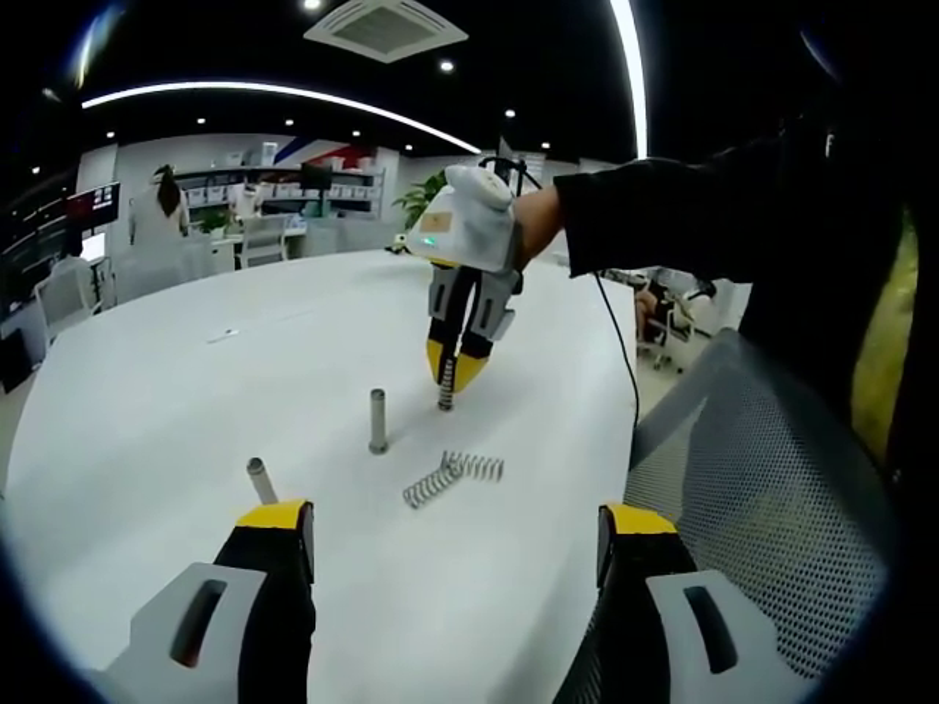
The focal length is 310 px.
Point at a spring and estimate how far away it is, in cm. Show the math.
Pixel: (480, 468)
Endpoints: (444, 461), (502, 472)
Size in the image = sqrt((502 - 444)^2 + (472 - 461)^2) = 59 px
True size: about 5.0 cm
Distance from the camera = focal length * true size / size in the image = 310 * 5.0 / 59 = 26.3 cm
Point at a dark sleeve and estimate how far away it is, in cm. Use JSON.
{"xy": [699, 219], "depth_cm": 20.6}
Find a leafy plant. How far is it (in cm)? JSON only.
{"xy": [415, 201], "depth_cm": 83.5}
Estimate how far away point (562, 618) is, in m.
0.135
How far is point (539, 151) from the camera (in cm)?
452.6
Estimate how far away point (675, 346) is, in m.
2.946
